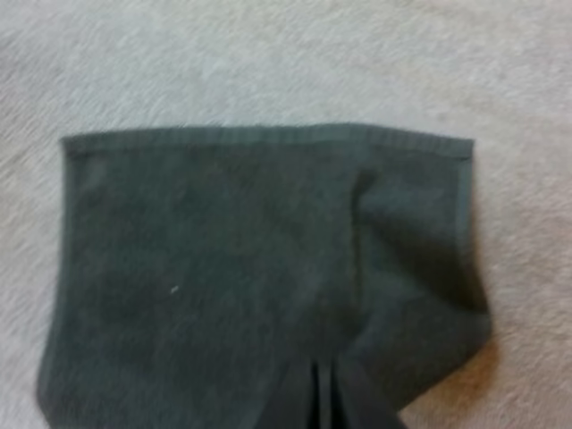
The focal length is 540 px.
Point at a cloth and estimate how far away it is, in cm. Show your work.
Position in the image: (224, 269)
Edge pixels: (59, 276), (479, 276)
Span in pixels = 479 - 59 = 420 px
True span ≈ 23.6 cm
Depth = focal length * true span / span in pixels = 540 * 23.6 / 420 = 30.3 cm
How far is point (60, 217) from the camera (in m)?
0.318
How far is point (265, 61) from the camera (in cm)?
31.1
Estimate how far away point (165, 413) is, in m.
0.299
